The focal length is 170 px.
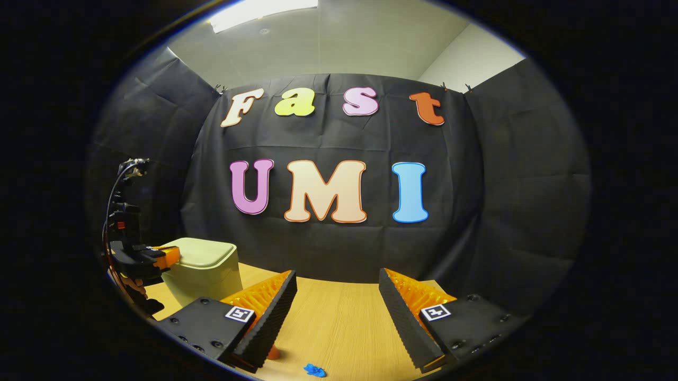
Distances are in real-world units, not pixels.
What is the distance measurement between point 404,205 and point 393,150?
0.290 m

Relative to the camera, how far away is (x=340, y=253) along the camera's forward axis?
2.302 feet

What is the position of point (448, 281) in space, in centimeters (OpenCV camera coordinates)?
(58.6, 52.9, 65.8)

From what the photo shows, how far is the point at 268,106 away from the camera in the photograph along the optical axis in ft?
2.608

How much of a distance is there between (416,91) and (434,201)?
763 mm

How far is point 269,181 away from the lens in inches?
29.59

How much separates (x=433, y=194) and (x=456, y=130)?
465 millimetres

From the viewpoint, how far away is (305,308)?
1.514ft

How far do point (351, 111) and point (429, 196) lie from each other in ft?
1.990

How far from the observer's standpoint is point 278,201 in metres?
0.740

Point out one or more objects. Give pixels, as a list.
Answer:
- lid (201, 251)
- black cloth wall (509, 212)
- small blue scrap (315, 370)

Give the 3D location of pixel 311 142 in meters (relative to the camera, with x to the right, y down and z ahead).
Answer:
(-0.134, -0.282, 0.761)

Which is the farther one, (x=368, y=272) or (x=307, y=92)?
(x=307, y=92)

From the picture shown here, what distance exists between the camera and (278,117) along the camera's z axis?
0.785 metres

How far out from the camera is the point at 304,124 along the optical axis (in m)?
0.774

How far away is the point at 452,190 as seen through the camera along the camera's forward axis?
2.232 ft

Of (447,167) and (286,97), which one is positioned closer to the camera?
(447,167)

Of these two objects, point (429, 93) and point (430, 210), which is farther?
point (429, 93)
